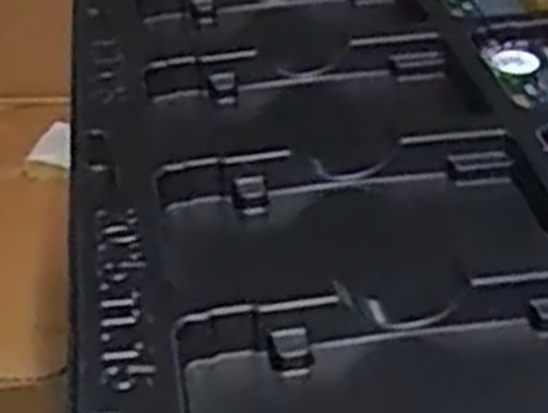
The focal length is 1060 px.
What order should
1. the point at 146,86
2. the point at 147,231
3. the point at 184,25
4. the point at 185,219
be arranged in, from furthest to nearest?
1. the point at 184,25
2. the point at 146,86
3. the point at 185,219
4. the point at 147,231

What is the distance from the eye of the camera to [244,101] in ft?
1.527

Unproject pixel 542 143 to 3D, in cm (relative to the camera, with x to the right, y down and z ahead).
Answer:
(10.1, -2.4, 39.7)

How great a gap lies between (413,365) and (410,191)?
3.41 inches

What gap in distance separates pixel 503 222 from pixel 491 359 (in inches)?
2.97

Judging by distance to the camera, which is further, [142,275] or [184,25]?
[184,25]

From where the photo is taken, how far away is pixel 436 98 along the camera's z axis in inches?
17.90

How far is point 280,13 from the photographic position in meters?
0.540

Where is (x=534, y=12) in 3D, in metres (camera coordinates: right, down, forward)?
(0.122, -0.091, 0.491)

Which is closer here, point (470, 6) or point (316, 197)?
point (316, 197)

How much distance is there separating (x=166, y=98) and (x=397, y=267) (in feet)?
0.451

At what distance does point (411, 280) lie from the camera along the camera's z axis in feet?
1.274

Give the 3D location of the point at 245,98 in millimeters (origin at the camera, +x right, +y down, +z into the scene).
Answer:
(-13, -48, 466)

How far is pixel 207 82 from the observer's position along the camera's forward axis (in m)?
0.464

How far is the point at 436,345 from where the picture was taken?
0.331m

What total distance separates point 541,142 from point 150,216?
5.89 inches

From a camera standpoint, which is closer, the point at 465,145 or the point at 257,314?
the point at 257,314

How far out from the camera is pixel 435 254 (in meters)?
0.389

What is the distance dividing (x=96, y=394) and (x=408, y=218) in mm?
152

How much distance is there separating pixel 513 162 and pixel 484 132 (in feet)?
0.051

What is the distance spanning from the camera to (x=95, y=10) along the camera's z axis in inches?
21.37

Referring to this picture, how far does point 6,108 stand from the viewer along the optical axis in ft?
3.916

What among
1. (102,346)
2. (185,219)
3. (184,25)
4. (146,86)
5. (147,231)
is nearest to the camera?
(102,346)
